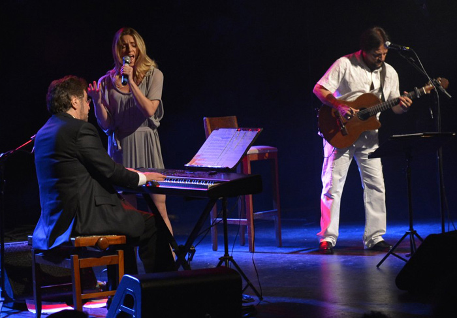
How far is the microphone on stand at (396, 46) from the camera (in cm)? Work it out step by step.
Opposite edges: (384, 43), (409, 50)
True size ≈ 21.9 cm
Size in the image = √((409 - 384)² + (50 - 43)²) = 26 px
Focal length ≈ 1210 px
Depth = focal length · true size / size in the image = 1210 · 21.9 / 26 = 1019.2 cm
